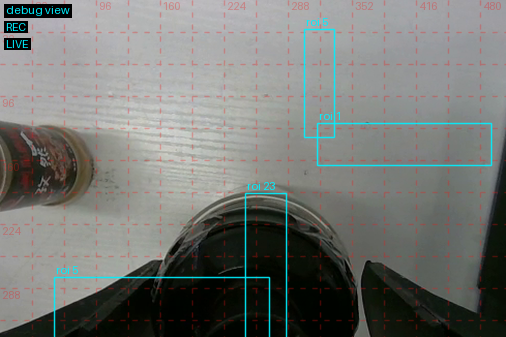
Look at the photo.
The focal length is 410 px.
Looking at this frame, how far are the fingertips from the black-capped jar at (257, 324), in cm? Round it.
~7 centimetres.
